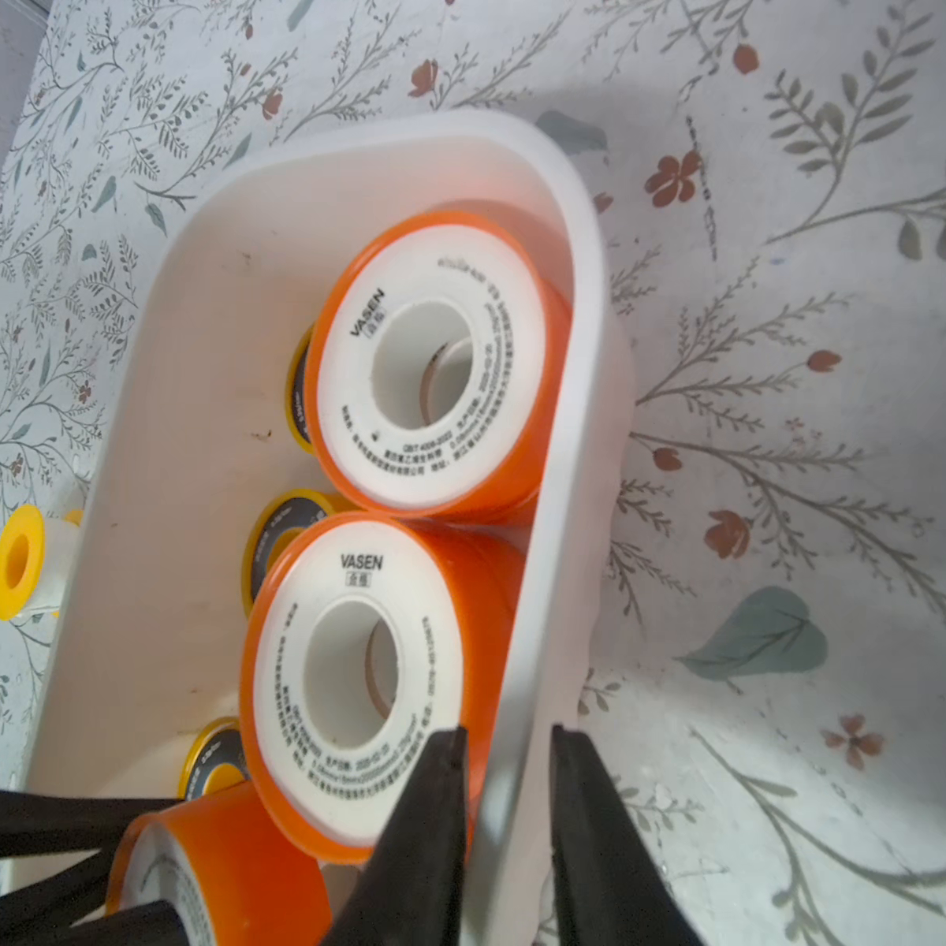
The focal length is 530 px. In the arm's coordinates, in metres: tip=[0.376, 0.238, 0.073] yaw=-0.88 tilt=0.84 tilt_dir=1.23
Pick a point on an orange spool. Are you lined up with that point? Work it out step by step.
Orange spool: pixel (374, 586)
Spot straight below the gripper: (509, 764)
Error right in the picture ≈ -0.040 m
Error up in the picture ≈ 0.030 m
Picture right, in the arm's axes = (cos(yaw), sin(yaw)) = (cos(-0.88), sin(-0.88)) = (0.637, -0.771)
Picture up, in the arm's axes = (-sin(yaw), cos(yaw)) = (0.771, 0.637)
Move = error right · picture right + error up · picture up = -0.040 · (0.637, -0.771) + 0.030 · (0.771, 0.637) = (-0.002, 0.050) m
Target = tip + move = (0.376, 0.238) + (-0.002, 0.050) = (0.374, 0.288) m
Distance to move = √((-0.002)² + 0.050²) = 0.050 m
Lined up (within 0.02 m)? 0.050 ≥ 0.02, so no
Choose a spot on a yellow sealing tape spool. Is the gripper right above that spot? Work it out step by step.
Yellow sealing tape spool: pixel (300, 507)
Spot straight below the gripper: (509, 764)
Error right in the picture ≈ -0.106 m
Error up in the picture ≈ 0.055 m
Picture right, in the arm's axes = (cos(yaw), sin(yaw)) = (cos(-0.88), sin(-0.88)) = (0.637, -0.771)
Picture up, in the arm's axes = (-sin(yaw), cos(yaw)) = (0.771, 0.637)
Move = error right · picture right + error up · picture up = -0.106 · (0.637, -0.771) + 0.055 · (0.771, 0.637) = (-0.025, 0.117) m
Target = tip + move = (0.376, 0.238) + (-0.025, 0.117) = (0.351, 0.355) m
Distance to move = √((-0.025)² + 0.117²) = 0.120 m
Lined up (within 0.02 m)? 0.120 ≥ 0.02, so no
